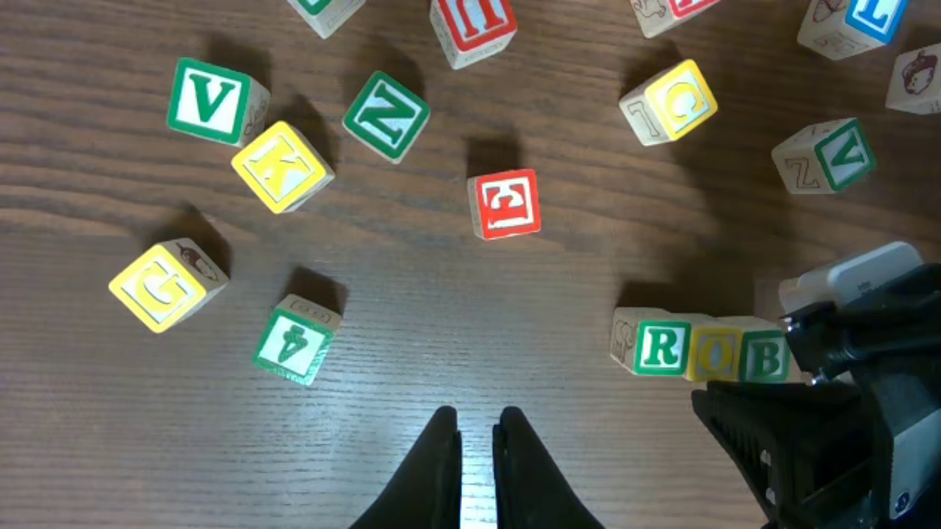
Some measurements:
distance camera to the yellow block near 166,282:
20.9 cm
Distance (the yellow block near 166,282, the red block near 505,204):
15.6 cm
